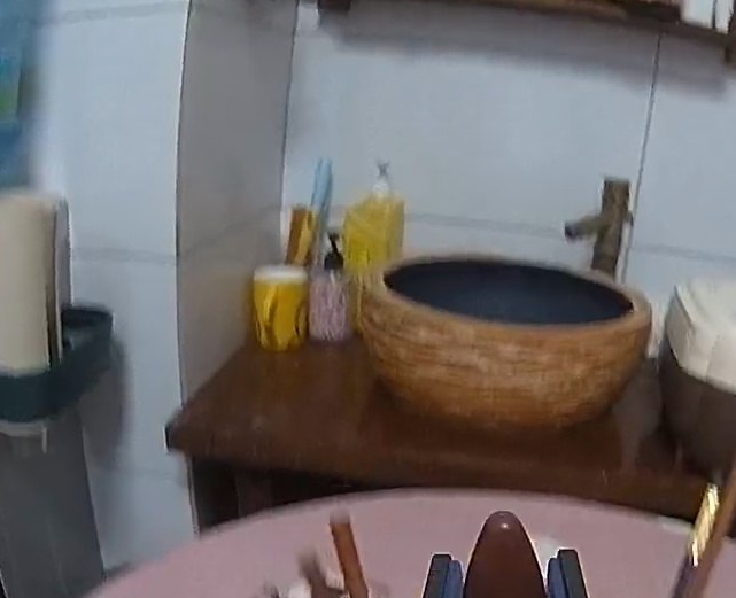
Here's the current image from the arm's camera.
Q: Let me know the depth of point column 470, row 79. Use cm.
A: 109.7 cm
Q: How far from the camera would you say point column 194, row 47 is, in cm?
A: 78.5 cm
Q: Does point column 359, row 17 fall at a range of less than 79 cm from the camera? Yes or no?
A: no
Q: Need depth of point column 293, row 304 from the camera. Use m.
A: 1.068 m
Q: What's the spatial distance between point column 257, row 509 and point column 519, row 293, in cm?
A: 49.8 cm
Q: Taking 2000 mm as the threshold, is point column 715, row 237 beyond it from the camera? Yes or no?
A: no
